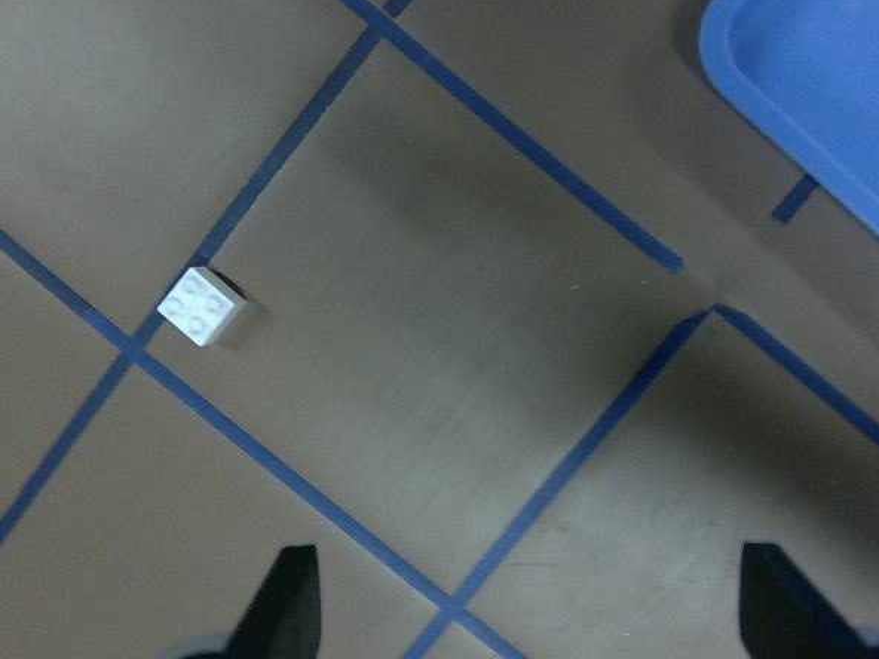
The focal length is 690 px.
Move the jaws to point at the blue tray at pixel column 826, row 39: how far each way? 175 mm to the right and 178 mm up to line up with the blue tray.
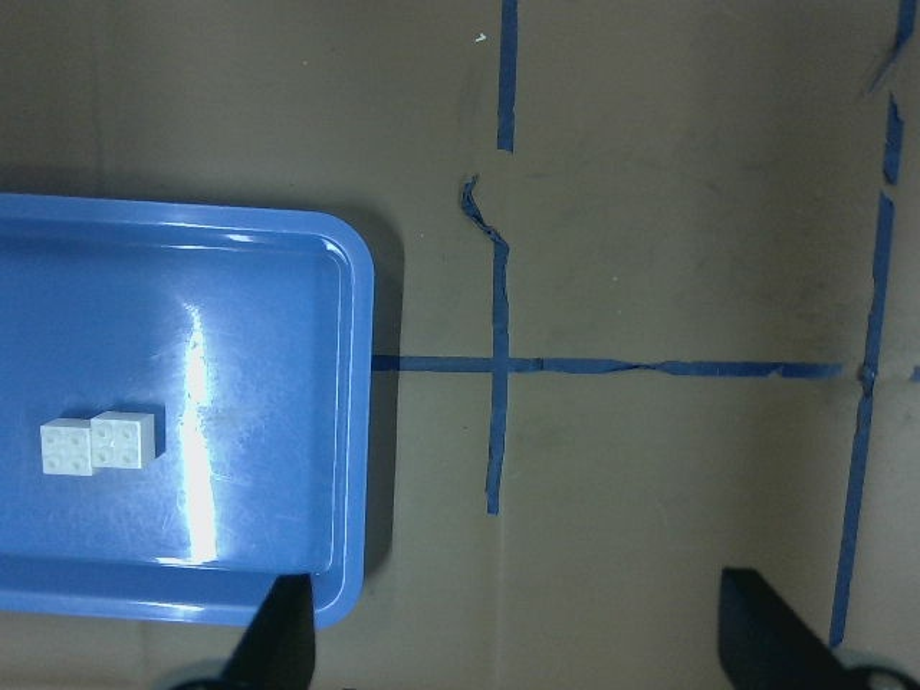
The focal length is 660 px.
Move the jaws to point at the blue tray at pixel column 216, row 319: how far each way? 171 mm to the left and 50 mm up to line up with the blue tray.
